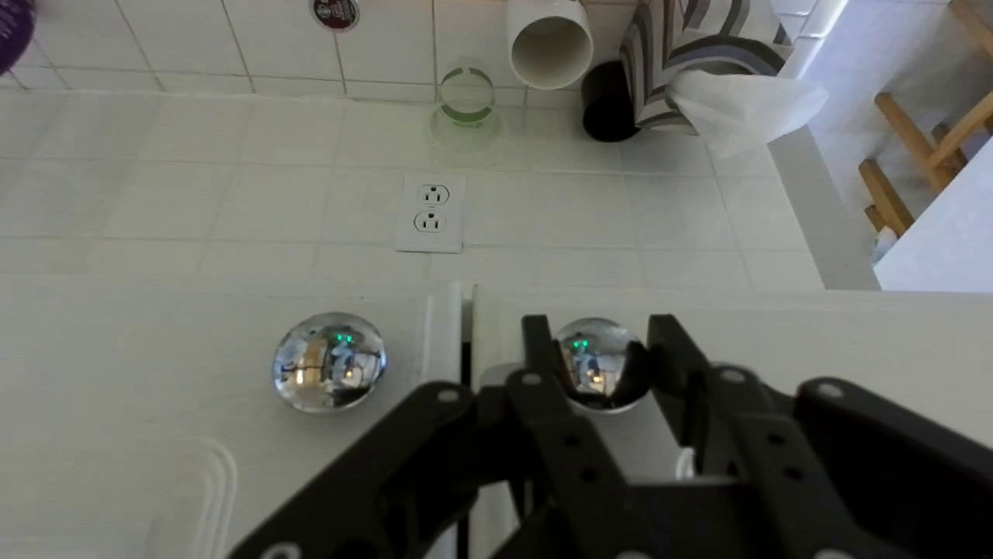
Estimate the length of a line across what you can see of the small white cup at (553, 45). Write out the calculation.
Actual size ≈ 8.1 cm
Edges: (509, 45), (593, 45)
Size in the image = 593 − 509 = 84 px
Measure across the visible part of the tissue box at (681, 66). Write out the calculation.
Actual size ≈ 15.6 cm
Edges: (624, 66), (782, 66)
Size in the image = 782 − 624 = 158 px
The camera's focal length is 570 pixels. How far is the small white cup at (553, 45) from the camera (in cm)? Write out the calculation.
Depth = focal length × actual size / size in the image = 570 × 8.1 / 84 = 55.0 cm
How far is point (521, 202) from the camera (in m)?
0.630
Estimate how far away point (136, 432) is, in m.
0.162
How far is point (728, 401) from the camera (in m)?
0.115
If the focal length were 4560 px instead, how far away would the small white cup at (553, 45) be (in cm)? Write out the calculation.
Depth = focal length × actual size / size in the image = 4560 × 8.1 / 84 = 439.7 cm
